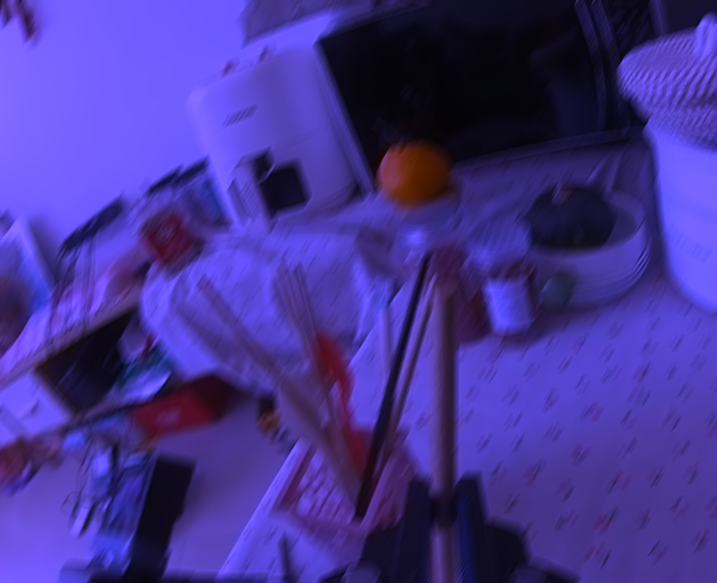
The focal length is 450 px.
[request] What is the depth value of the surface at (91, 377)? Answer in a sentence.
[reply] It's about 0.988 metres away.
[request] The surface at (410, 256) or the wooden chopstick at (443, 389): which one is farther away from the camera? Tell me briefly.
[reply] The surface at (410, 256), by depth.
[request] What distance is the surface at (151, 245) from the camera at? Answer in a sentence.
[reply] I'd say 0.768 metres.
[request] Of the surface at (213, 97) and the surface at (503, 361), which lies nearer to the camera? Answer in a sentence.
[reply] The surface at (503, 361) is the nearer one.
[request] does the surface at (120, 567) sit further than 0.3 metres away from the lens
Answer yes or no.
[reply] no
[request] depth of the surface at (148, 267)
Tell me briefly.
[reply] Maybe 0.883 metres.
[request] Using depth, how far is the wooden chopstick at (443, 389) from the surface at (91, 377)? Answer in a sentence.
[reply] I'd say 1.138 metres.
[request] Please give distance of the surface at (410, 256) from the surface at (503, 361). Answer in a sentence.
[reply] They're about 0.139 metres apart.
